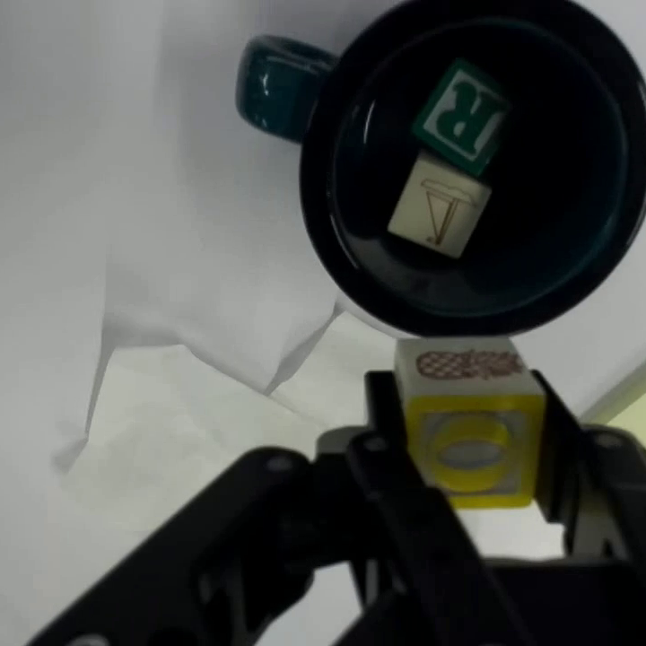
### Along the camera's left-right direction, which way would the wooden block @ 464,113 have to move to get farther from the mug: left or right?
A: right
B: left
B

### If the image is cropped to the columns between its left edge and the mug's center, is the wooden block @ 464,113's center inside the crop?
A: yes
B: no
A

